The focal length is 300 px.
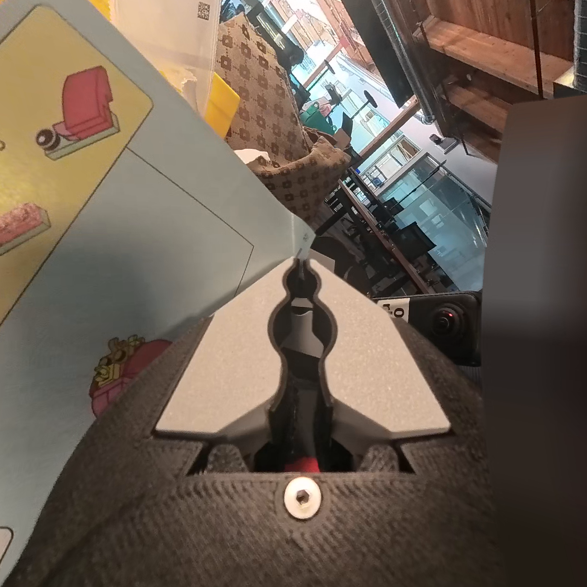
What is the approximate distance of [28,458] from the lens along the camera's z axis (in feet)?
0.309

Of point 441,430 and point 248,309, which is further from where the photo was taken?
point 248,309

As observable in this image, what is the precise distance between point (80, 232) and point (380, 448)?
0.103m

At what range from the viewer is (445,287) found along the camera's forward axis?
13.998 feet

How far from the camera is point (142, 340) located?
0.361 feet

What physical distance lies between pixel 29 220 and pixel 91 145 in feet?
0.093

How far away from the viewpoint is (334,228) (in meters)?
4.510

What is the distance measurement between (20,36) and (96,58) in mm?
16

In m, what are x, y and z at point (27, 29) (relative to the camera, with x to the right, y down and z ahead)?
(-0.069, -0.069, 0.082)

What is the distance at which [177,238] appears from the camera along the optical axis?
0.112 metres

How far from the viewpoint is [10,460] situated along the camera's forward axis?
0.092 m

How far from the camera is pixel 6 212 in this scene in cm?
8.5

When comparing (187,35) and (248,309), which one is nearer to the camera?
(248,309)

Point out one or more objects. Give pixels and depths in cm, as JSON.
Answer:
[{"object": "smooth paper booklet", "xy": [141, 243], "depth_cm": 10.6}]

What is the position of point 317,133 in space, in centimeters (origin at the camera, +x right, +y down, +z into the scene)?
(4.7, -29.4, 55.0)

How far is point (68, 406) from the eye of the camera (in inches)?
3.89

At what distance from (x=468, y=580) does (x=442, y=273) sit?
5.099 m

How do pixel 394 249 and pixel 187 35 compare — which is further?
pixel 394 249
